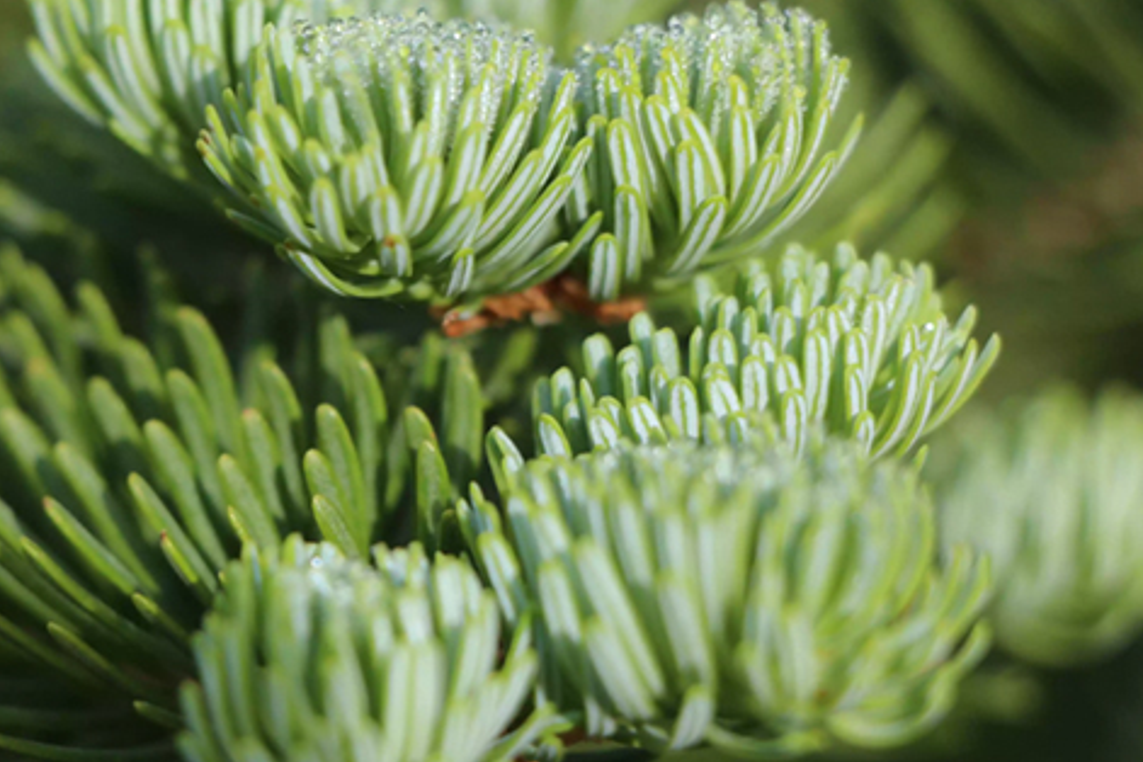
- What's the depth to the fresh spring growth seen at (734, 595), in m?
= 0.139
